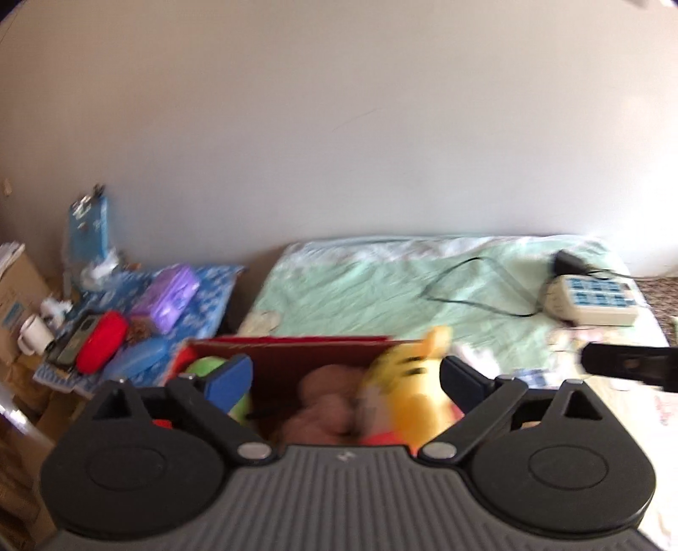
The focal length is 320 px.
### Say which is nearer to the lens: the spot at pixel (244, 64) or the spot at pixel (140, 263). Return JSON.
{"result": "spot at pixel (244, 64)"}

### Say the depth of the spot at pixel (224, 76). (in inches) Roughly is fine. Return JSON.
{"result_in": 20}

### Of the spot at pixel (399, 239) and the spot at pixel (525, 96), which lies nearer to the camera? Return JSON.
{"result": "spot at pixel (525, 96)"}

